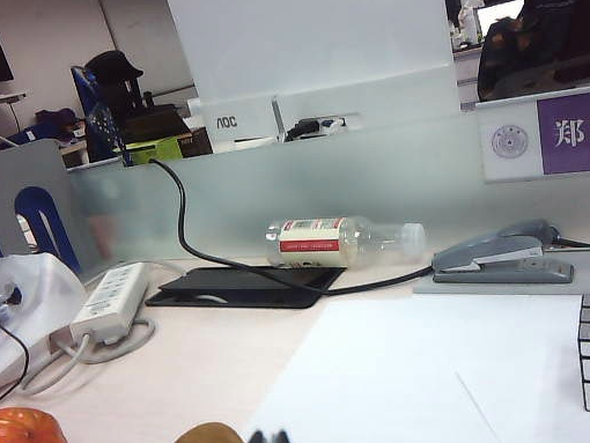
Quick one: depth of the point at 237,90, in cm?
About 95.5 centimetres from the camera.
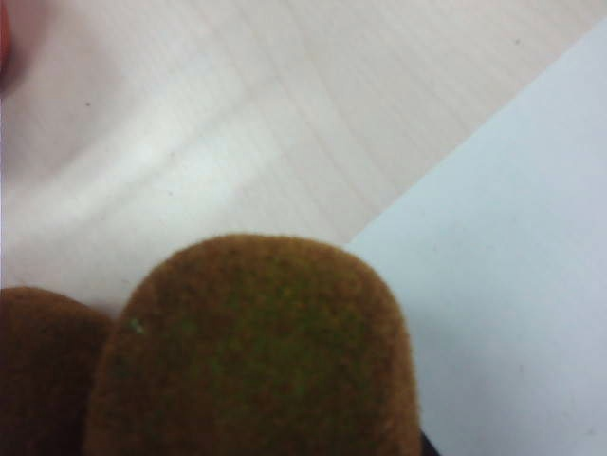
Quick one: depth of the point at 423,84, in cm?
About 13.2 centimetres from the camera.
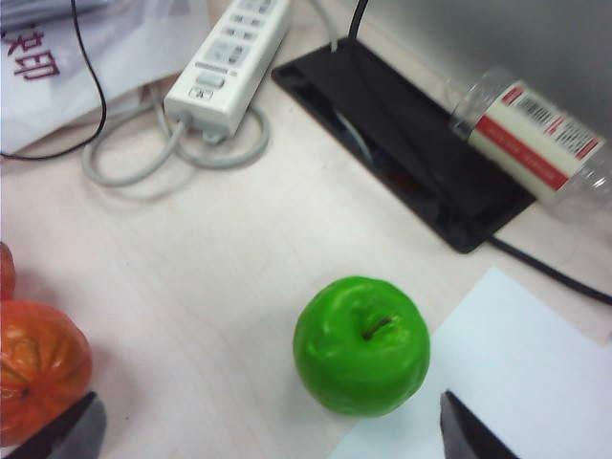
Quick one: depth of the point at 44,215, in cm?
About 34.3 centimetres from the camera.
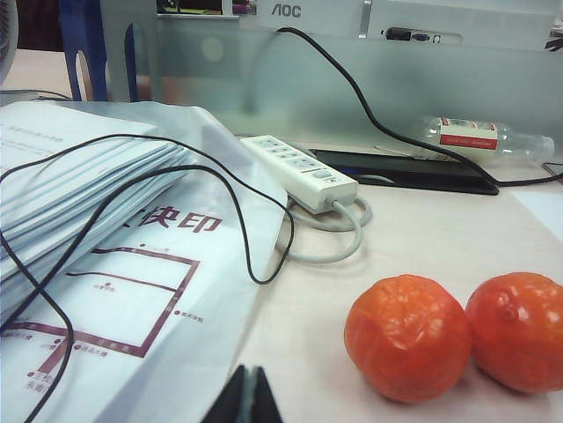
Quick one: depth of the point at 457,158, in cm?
About 58.9 centimetres from the camera.
